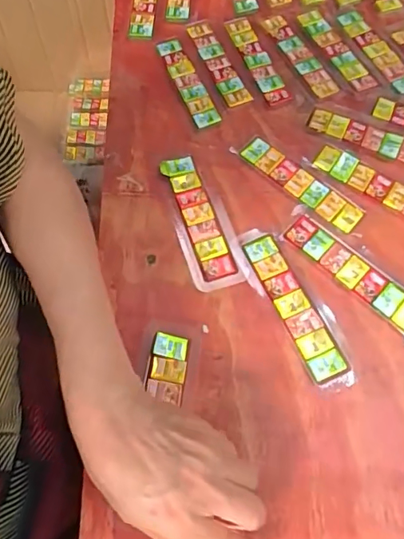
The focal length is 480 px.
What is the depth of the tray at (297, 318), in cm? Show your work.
Edge pixels: (251, 232), (333, 381)
Real size ~ 13.5 cm
Size in the image = sqrt((333 - 251)**2 + (381 - 232)**2) = 170 px
Depth = focal length * real size / size in the image = 480 * 13.5 / 170 = 38.1 cm
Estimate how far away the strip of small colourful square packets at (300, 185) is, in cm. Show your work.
Edge pixels: (244, 146), (357, 224)
Real size ~ 12.3 cm
Size in the image = sqrt((357 - 244)**2 + (224 - 146)**2) = 137 px
Depth = focal length * real size / size in the image = 480 * 12.3 / 137 = 43.1 cm
